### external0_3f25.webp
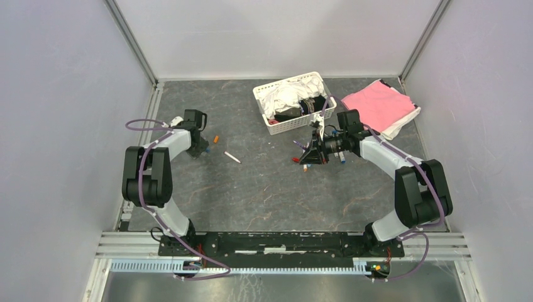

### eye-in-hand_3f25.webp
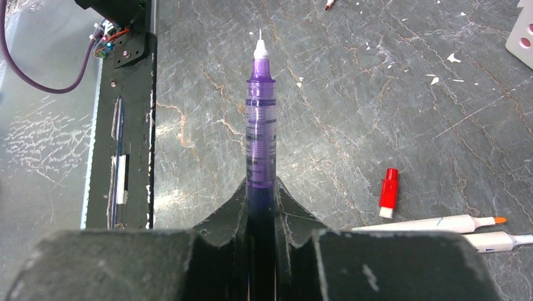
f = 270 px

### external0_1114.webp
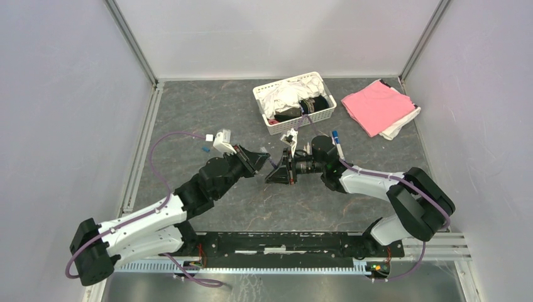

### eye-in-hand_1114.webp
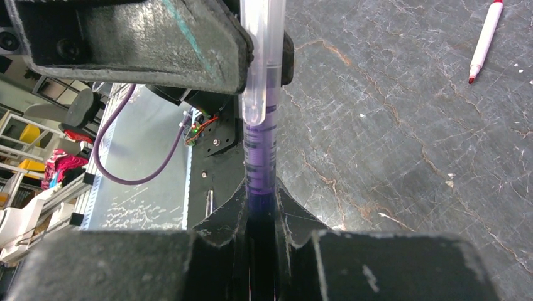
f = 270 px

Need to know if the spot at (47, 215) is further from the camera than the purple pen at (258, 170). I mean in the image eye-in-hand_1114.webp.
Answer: Yes.
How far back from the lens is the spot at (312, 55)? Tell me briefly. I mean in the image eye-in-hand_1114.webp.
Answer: Roughly 38.4 cm from the viewpoint.
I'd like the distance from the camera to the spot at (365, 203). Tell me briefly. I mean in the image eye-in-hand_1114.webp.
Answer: It's about 25.8 cm away.
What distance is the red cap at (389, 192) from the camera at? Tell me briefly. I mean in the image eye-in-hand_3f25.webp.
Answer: 22.0 cm from the camera.
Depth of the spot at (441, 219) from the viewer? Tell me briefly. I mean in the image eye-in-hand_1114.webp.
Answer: 21.6 cm from the camera.
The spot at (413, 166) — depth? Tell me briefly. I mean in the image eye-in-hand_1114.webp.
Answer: Close to 24.5 cm.
